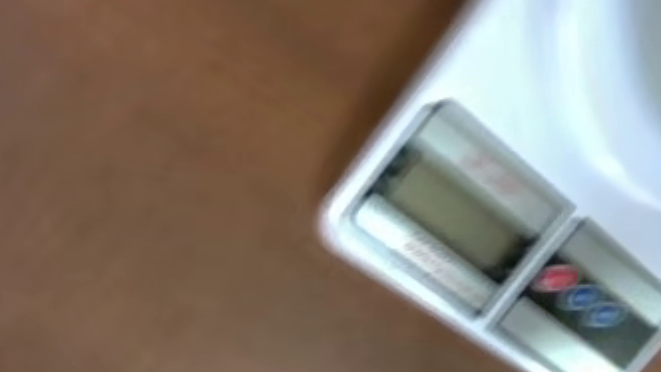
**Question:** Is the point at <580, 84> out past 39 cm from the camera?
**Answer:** no

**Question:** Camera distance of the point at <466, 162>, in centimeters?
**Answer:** around 22.8 cm

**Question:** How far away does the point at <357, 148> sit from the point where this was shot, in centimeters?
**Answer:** around 24.2 cm

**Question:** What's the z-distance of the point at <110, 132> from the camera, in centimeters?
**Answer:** around 22.8 cm

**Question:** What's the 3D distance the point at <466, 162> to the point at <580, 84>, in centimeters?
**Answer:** around 4.7 cm

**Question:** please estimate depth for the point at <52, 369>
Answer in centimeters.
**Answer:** around 23.4 cm

